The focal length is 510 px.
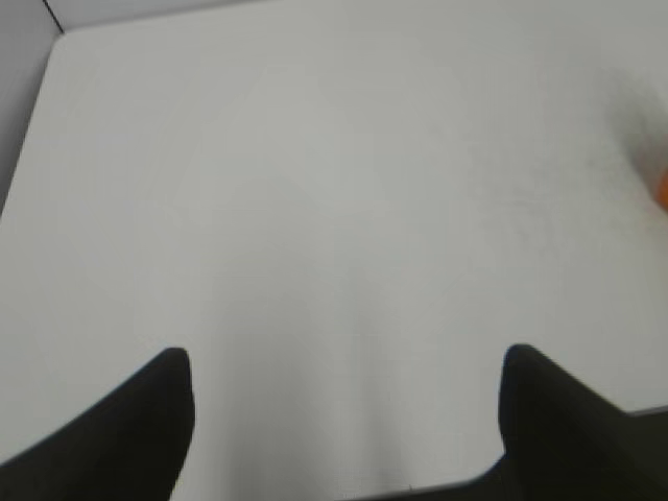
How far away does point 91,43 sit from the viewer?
685 millimetres

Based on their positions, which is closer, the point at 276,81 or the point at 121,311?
the point at 121,311

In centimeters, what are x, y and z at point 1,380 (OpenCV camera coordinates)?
(-26.7, 11.8, 41.6)

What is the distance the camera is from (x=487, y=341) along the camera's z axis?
39.6cm

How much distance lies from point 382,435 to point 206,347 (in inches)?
6.14

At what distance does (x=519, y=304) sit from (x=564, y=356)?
1.97 inches

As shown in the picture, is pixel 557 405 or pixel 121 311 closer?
pixel 557 405

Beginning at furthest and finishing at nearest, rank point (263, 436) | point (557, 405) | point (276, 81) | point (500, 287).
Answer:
point (276, 81)
point (500, 287)
point (263, 436)
point (557, 405)

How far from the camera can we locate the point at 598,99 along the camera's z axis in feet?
1.76

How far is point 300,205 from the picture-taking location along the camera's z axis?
494 millimetres

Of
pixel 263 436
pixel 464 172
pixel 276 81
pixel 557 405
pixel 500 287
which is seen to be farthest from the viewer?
pixel 276 81

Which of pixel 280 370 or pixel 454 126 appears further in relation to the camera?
pixel 454 126

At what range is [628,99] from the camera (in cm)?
53.2

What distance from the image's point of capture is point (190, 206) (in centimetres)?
50.6

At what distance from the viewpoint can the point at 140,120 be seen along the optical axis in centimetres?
58.7

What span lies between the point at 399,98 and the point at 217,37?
10.41 inches

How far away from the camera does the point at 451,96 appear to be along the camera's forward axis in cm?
56.0

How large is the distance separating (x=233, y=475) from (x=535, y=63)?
1.683ft

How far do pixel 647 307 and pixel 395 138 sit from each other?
0.27m

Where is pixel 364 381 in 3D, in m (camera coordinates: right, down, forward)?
(0.023, 0.111, 0.387)

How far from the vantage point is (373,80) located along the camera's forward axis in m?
0.59

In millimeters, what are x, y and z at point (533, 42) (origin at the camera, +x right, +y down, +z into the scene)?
(231, -221, 598)

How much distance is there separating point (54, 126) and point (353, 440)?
0.49 metres
